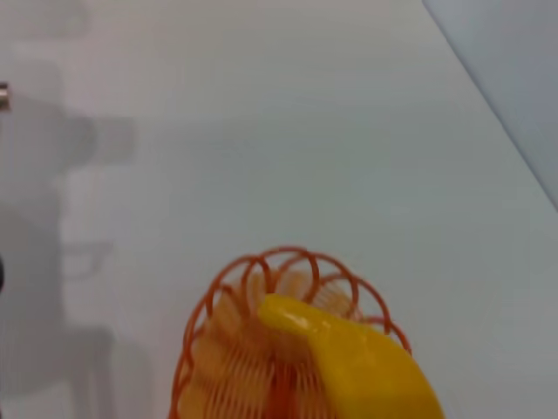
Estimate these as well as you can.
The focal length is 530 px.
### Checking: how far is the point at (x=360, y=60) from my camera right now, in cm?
51.3 cm

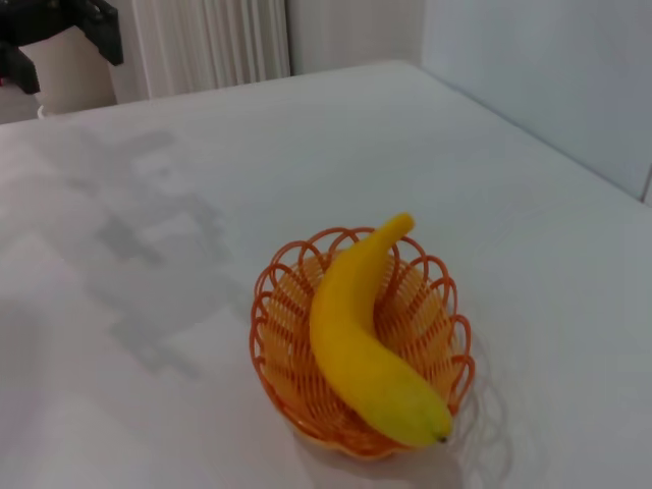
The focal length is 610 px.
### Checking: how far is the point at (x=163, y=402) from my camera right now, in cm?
35.4 cm

